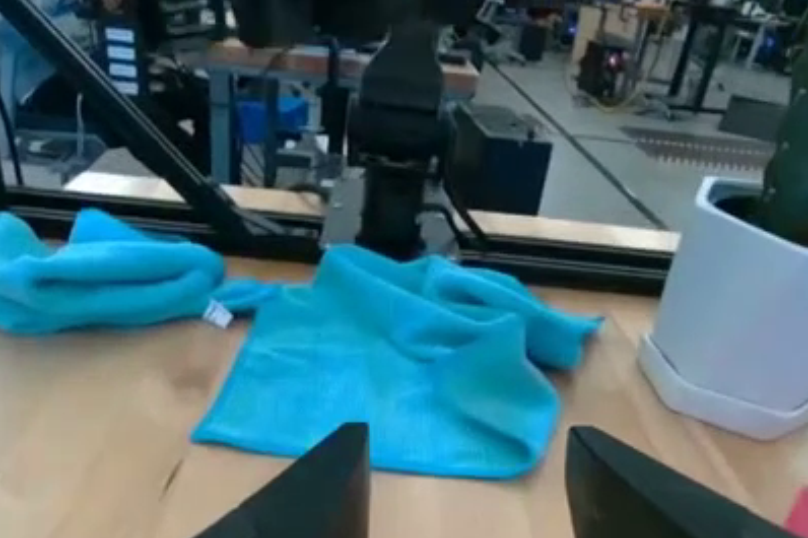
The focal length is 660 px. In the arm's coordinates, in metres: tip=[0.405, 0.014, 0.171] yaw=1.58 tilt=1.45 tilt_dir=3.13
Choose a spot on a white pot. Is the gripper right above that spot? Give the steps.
White pot: at (778, 319)
Where the gripper would land: below the picture
Error right in the picture ≈ 0.225 m
Error up in the picture ≈ 0.273 m
Picture right, in the arm's axes = (cos(yaw), sin(yaw)) = (cos(1.58), sin(1.58)) = (-0.009, 1.000)
Picture up, in the arm's axes = (-sin(yaw), cos(yaw)) = (-1.000, -0.009)
Move = error right × picture right + error up × picture up = 0.225 × (-0.009, 1.000) + 0.273 × (-1.000, -0.009) = (-0.275, 0.223) m
Target = tip + move = (0.405, 0.014) + (-0.275, 0.223) = (0.130, 0.237) m
Length of the move = √((-0.275)² + 0.223²) = 0.354 m
Lined up (within 0.02 m)? 0.354 ≥ 0.02, so no
